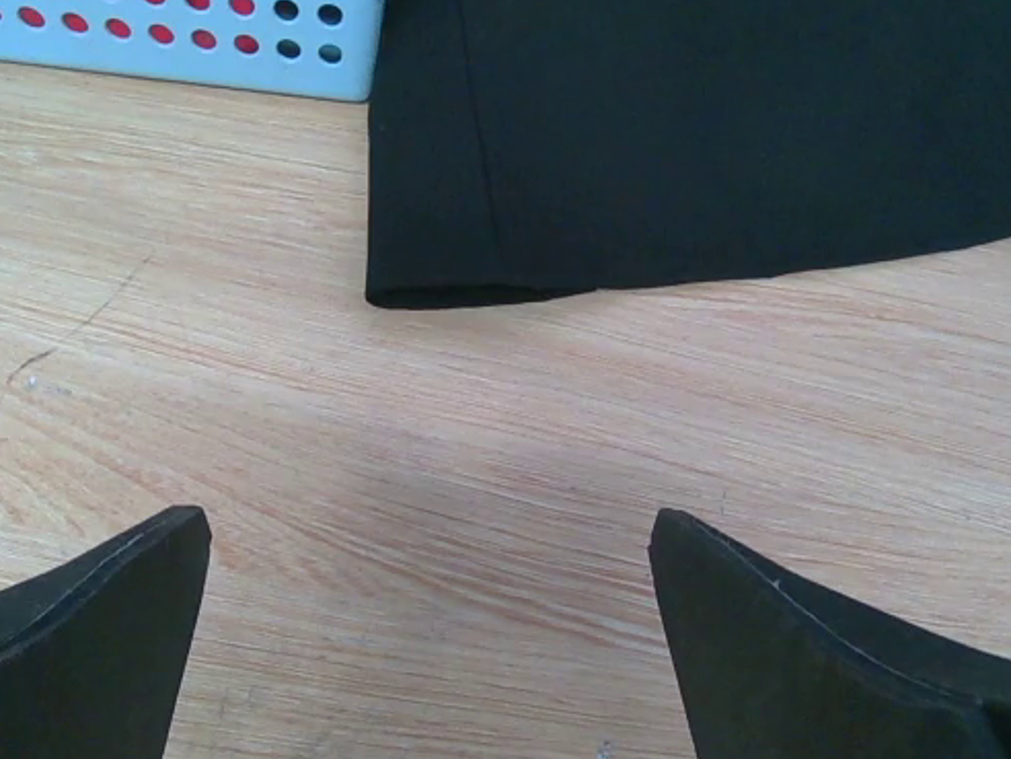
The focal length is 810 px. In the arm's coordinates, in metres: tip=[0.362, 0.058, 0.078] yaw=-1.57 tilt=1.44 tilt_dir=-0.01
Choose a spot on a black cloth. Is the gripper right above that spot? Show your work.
Black cloth: at (633, 107)
Spot straight below the gripper: (411, 647)
Gap right in the picture ≈ 0.074 m
Gap up in the picture ≈ 0.189 m
Picture right, in the arm's axes = (cos(yaw), sin(yaw)) = (cos(-1.57), sin(-1.57)) = (0.001, -1.000)
Picture up, in the arm's axes = (-sin(yaw), cos(yaw)) = (1.000, 0.001)
Move = gap right × picture right + gap up × picture up = 0.074 × (0.001, -1.000) + 0.189 × (1.000, 0.001) = (0.189, -0.074) m
Target = tip + move = (0.362, 0.058) + (0.189, -0.074) = (0.551, -0.016) m
Distance to move = √(0.189² + (-0.074)²) = 0.203 m
Lined up (within 0.02 m)? 0.203 ≥ 0.02, so no
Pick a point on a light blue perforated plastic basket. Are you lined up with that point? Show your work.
Light blue perforated plastic basket: at (235, 9)
Spot straight below the gripper: (411, 647)
Gap right in the picture ≈ -0.067 m
Gap up in the picture ≈ 0.202 m
Picture right, in the arm's axes = (cos(yaw), sin(yaw)) = (cos(-1.57), sin(-1.57)) = (0.001, -1.000)
Picture up, in the arm's axes = (-sin(yaw), cos(yaw)) = (1.000, 0.001)
Move = gap right × picture right + gap up × picture up = -0.067 × (0.001, -1.000) + 0.202 × (1.000, 0.001) = (0.202, 0.067) m
Target = tip + move = (0.362, 0.058) + (0.202, 0.067) = (0.564, 0.125) m
Distance to move = √(0.202² + 0.067²) = 0.213 m
Lined up (within 0.02 m)? 0.213 ≥ 0.02, so no
